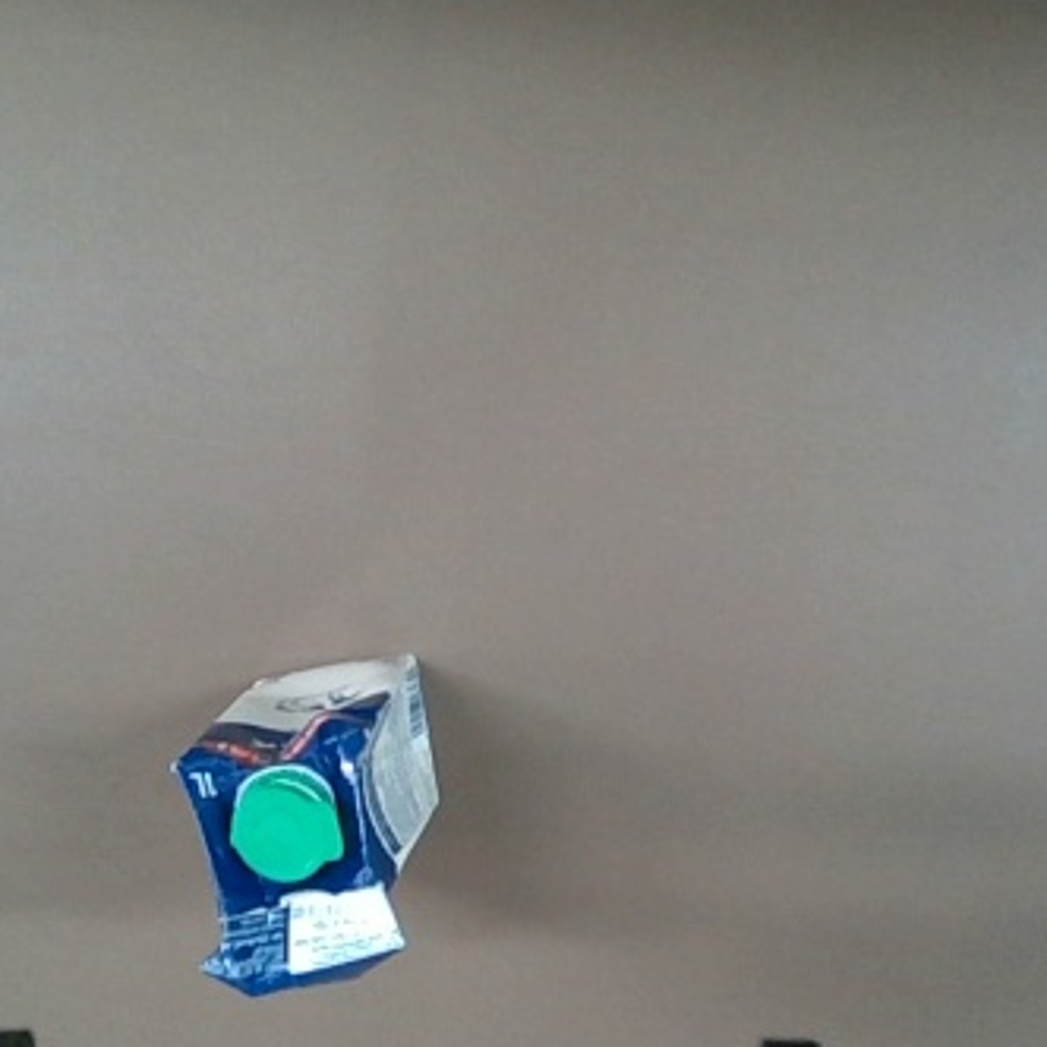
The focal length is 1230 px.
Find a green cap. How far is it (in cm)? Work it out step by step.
Location: (282, 818)
Edge pixels: (286, 767), (286, 881)
Size in pixels = 881 - 767 = 114 px
Real size ≈ 3.4 cm
Depth = focal length · real size / size in pixels = 1230 · 3.4 / 114 = 36.7 cm
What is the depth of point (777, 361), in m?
0.538
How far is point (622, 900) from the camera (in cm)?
56.2
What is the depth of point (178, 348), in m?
0.541
